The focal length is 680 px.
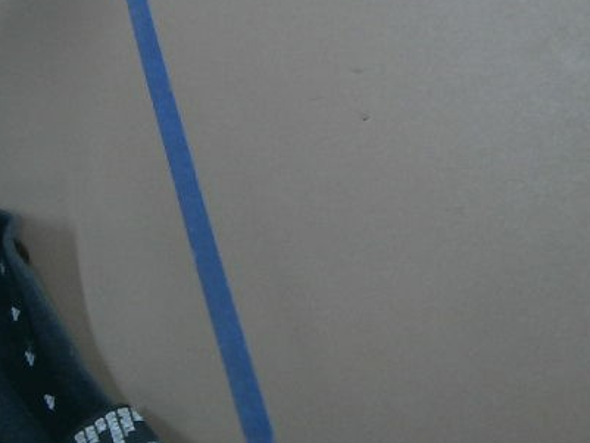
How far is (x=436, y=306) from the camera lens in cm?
22.1

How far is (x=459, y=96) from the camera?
243 mm

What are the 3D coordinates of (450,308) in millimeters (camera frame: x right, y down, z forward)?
(50, 28, 219)

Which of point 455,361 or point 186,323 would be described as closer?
point 455,361

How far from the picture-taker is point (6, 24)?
33.3cm

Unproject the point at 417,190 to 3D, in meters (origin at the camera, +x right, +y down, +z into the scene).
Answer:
(0.042, -0.011, 0.236)

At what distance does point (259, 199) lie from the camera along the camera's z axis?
255 mm

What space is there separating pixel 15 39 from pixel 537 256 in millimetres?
259

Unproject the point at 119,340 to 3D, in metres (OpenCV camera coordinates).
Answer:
(-0.065, 0.044, 0.254)

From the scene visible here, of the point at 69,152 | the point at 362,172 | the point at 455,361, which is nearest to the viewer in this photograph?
the point at 455,361

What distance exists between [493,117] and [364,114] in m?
0.047

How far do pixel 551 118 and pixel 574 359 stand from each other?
81 millimetres

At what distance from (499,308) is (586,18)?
0.108m

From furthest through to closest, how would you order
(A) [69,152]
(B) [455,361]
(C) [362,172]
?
(A) [69,152] → (C) [362,172] → (B) [455,361]

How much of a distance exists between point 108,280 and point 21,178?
0.070 m

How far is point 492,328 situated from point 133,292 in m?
0.132

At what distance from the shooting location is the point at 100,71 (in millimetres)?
302

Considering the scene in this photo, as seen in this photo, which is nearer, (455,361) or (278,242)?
(455,361)

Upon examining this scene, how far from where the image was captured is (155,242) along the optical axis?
0.864 ft

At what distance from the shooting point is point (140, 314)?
0.255 meters

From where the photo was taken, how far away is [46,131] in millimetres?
301

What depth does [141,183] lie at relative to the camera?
0.275 meters
